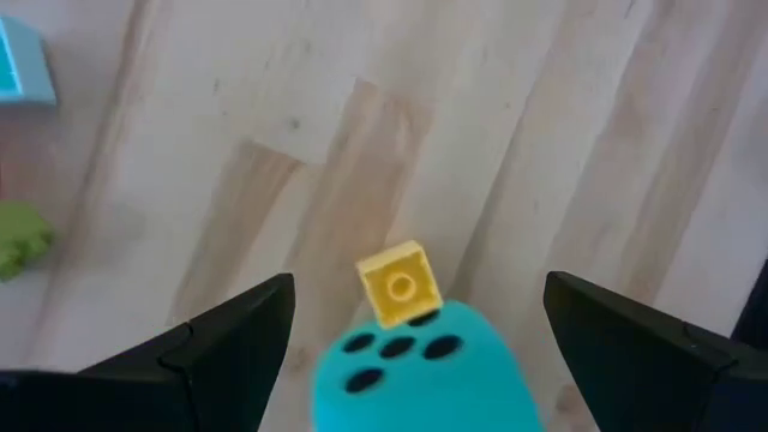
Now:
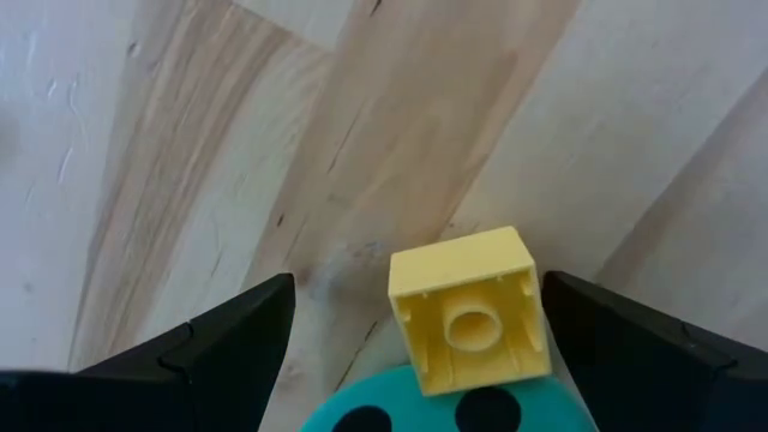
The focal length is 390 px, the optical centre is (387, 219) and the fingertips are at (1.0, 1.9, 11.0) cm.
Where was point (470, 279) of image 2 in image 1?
[397, 259]
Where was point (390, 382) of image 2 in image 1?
[368, 326]
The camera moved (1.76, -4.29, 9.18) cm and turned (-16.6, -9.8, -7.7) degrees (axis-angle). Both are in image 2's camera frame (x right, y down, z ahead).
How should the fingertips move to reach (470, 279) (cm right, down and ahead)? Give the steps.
In image 1: (397, 259)
Lens distortion: small
With the camera's turn undone = (397, 259) rotated by (16.6, 9.8, 7.7) degrees = (468, 150)
Disparity in y = 150 - 279 = -129 px
Pixels from centre = 150 - 219 = -69 px
Depth = (focal length · move down - pixels from centre · move ahead) / disparity = (390 · (-4.29) - (-69) · 9.18) / (-129) = (-1673.1 - (-633.42)) / (-129) = -1039.68 / (-129) = 8.1 cm
Right of the camera = (x - centre x) · depth / focal length = (470 - 387) · 8.1 / 390 = 1.7 cm
Down from the camera = (y - centre y) · depth / focal length = (279 - 219) · 8.1 / 390 = 1.2 cm
Offset = (right, down, depth) - fingertips = (1.7, 1.2, 8.1) - (1.0, 1.9, 11.0) = (0.7, -0.7, -2.9) cm
If I closed now, would that point be between the fingertips? maybe
